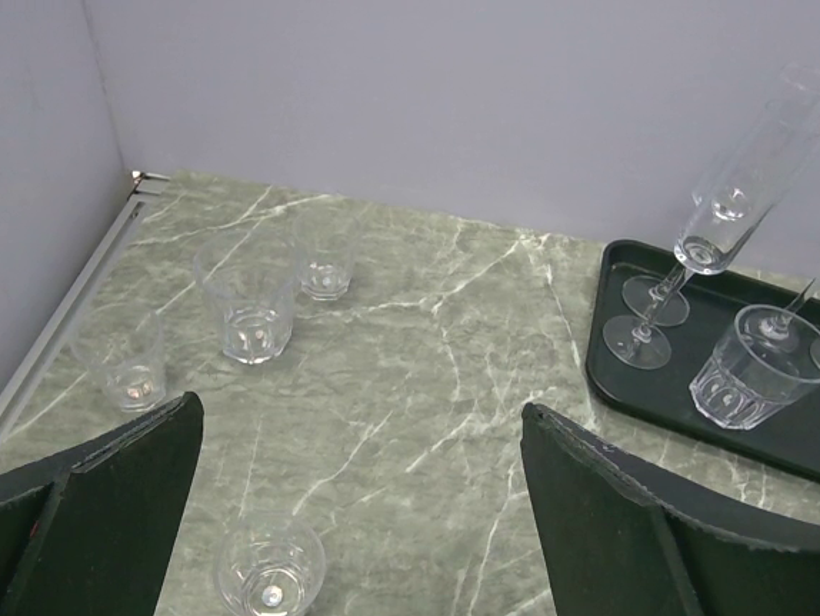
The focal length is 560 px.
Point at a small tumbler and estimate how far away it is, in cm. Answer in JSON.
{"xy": [116, 342], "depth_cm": 48.9}
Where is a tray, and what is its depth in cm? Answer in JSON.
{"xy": [799, 442], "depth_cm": 50.8}
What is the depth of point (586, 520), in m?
0.102
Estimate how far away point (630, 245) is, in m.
0.629
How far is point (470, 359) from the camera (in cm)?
52.6
